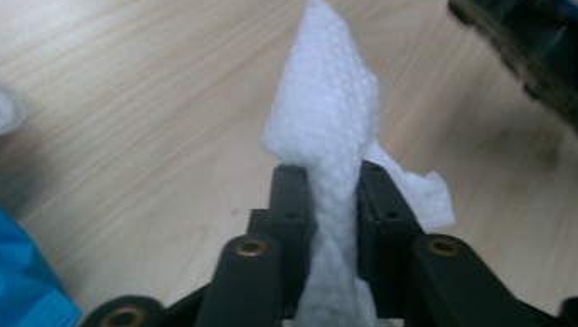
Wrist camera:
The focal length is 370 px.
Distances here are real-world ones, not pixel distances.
line length point [53, 241] to point [122, 53] = 10.4 cm.
point [53, 241] camera range = 14.3 cm.
point [31, 59] / point [536, 174] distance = 27.2 cm.
measured depth of point [41, 112] = 17.1 cm.
